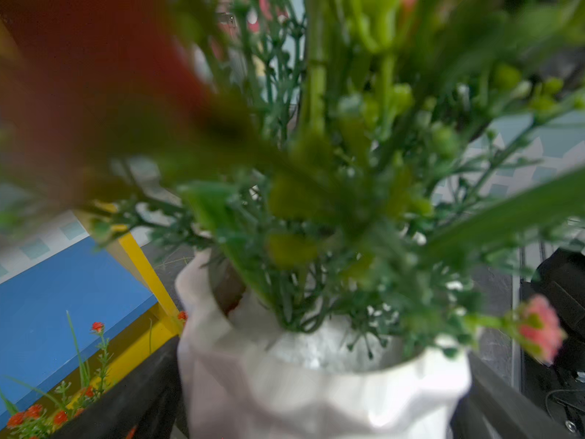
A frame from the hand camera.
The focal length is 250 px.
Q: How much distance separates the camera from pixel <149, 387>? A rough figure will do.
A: The estimated depth of pixel <149, 387> from the camera is 3 inches.
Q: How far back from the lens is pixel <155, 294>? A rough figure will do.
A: Pixel <155, 294> has a depth from the camera of 11 inches.
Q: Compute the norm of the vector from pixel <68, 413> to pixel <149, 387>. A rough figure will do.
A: The distance of pixel <68, 413> from pixel <149, 387> is about 9 inches.
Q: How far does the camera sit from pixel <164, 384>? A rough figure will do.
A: The camera is separated from pixel <164, 384> by 4 inches.
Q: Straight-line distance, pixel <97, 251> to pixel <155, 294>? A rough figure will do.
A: The distance separating pixel <97, 251> and pixel <155, 294> is roughly 5 inches.
